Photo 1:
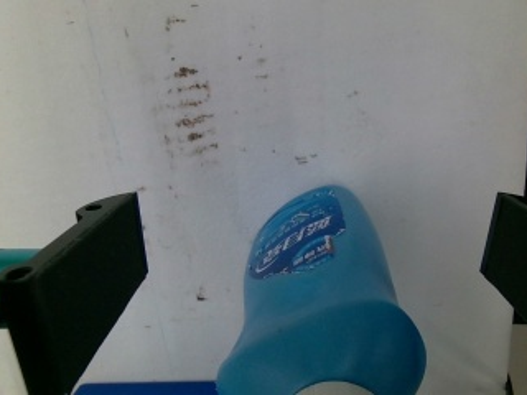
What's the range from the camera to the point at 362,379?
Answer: 4 inches.
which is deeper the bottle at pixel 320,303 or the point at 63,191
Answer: The point at 63,191.
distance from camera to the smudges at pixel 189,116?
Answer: 11 inches.
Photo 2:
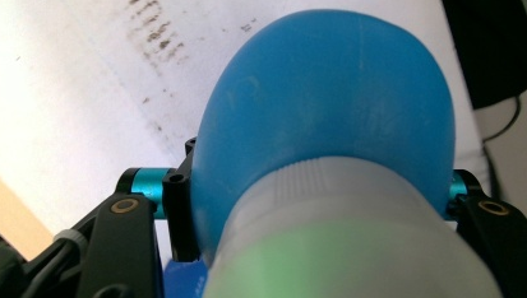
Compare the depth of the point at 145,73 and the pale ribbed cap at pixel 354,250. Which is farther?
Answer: The point at 145,73.
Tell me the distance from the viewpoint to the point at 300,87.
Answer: 3 inches.
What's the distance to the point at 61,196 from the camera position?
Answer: 14 inches.
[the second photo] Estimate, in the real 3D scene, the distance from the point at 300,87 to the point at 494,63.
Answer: 12 inches.
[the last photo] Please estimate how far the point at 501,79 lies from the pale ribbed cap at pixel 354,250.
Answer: 13 inches.
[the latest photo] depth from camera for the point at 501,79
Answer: 11 inches.
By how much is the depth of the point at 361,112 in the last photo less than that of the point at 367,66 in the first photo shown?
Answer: 6 inches.
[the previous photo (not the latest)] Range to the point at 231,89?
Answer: 10 inches.
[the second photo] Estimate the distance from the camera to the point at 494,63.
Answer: 11 inches.
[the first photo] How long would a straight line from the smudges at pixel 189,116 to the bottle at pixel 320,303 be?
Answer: 7 inches.
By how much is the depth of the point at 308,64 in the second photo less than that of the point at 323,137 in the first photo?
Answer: 7 inches.
